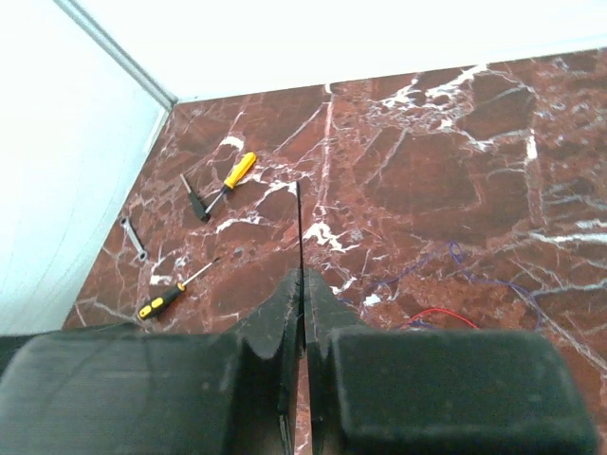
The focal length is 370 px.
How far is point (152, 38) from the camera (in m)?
0.737
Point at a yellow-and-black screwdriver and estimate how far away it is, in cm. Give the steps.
Location: (249, 156)
Opposite edges: (207, 213), (254, 152)
Size in the image = sqrt((254 - 207)^2 + (213 - 152)^2) = 77 px
True size ≈ 13.4 cm
Depth = focal length * true size / size in the image = 370 * 13.4 / 77 = 64.4 cm
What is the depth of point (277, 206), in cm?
58.8
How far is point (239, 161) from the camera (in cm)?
67.6
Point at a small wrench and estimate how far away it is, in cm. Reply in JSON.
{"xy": [125, 222], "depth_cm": 74.1}
